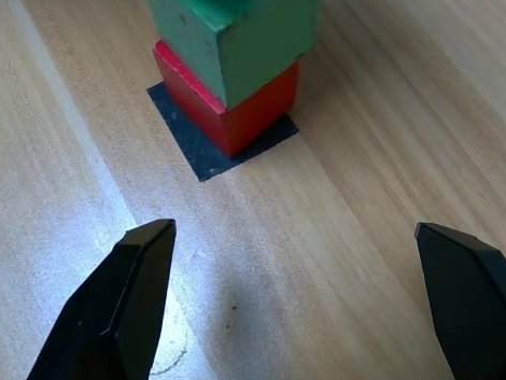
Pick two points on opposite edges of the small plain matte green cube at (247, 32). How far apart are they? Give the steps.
Real size ≈ 5.3 cm
Endpoints: (160, 32), (314, 32)
Apparent size = 314 − 160 = 154 px
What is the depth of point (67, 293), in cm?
17.1
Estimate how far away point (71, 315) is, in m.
0.084
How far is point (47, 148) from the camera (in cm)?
19.0
